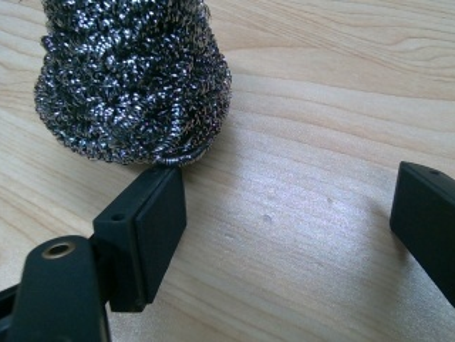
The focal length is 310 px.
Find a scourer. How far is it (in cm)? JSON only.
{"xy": [132, 89], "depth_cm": 7.7}
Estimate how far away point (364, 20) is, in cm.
15.9
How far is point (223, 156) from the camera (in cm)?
12.1
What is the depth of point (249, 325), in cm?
9.3
